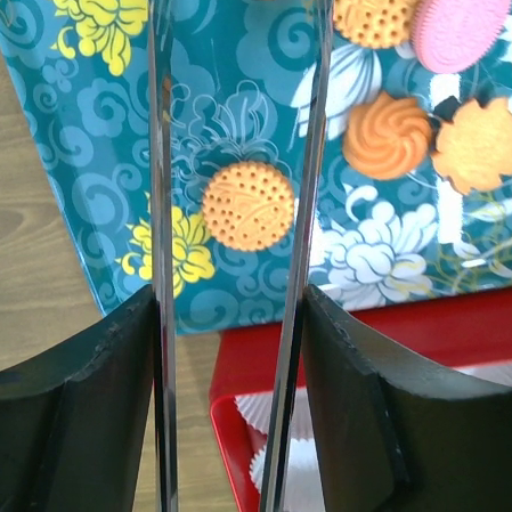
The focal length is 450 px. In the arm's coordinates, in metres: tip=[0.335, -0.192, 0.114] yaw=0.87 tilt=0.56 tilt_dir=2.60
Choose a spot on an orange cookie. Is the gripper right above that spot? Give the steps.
Orange cookie: at (477, 146)
Going straight down, the gripper lands at: (246, 222)
Gap right in the image ≈ 0.106 m
Gap up in the image ≈ 0.040 m
Image right, in the arm's axes = (cos(yaw), sin(yaw)) = (cos(0.87), sin(0.87)) = (0.645, 0.764)
Image up, in the arm's axes = (-sin(yaw), cos(yaw)) = (-0.764, 0.645)
Move = gap right × image right + gap up × image up = 0.106 × (0.645, 0.764) + 0.040 × (-0.764, 0.645) = (0.038, 0.107) m
Goal = tip + move = (0.335, -0.192) + (0.038, 0.107) = (0.373, -0.085) m
Distance to move = √(0.038² + 0.107²) = 0.114 m
Lined up (within 0.02 m)? 0.114 ≥ 0.02, so no
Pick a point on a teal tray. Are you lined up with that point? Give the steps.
Teal tray: at (398, 241)
Going straight down, the gripper lands at: (246, 222)
Gap right in the image ≈ 0.080 m
Gap up in the image ≈ -0.013 m
Image right, in the arm's axes = (cos(yaw), sin(yaw)) = (cos(0.87), sin(0.87)) = (0.645, 0.764)
Image up, in the arm's axes = (-sin(yaw), cos(yaw)) = (-0.764, 0.645)
Move = gap right × image right + gap up × image up = 0.080 × (0.645, 0.764) + (-0.013) × (-0.764, 0.645) = (0.062, 0.053) m
Goal = tip + move = (0.335, -0.192) + (0.062, 0.053) = (0.397, -0.139) m
Distance to move = √(0.062² + 0.053²) = 0.082 m
Lined up (within 0.02 m)? 0.082 ≥ 0.02, so no
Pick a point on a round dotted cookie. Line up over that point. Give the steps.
Round dotted cookie: at (249, 195)
Going straight down, the gripper lands at: (246, 222)
Gap right in the image ≈ 0.001 m
Gap up in the image ≈ 0.014 m
Image right, in the arm's axes = (cos(yaw), sin(yaw)) = (cos(0.87), sin(0.87)) = (0.645, 0.764)
Image up, in the arm's axes = (-sin(yaw), cos(yaw)) = (-0.764, 0.645)
Move = gap right × image right + gap up × image up = 0.001 × (0.645, 0.764) + 0.014 × (-0.764, 0.645) = (-0.010, 0.010) m
Goal = tip + move = (0.335, -0.192) + (-0.010, 0.010) = (0.325, -0.182) m
Distance to move = √((-0.010)² + 0.010²) = 0.014 m
Lined up before the move (within 0.02 m)? 0.014 < 0.02, so yes
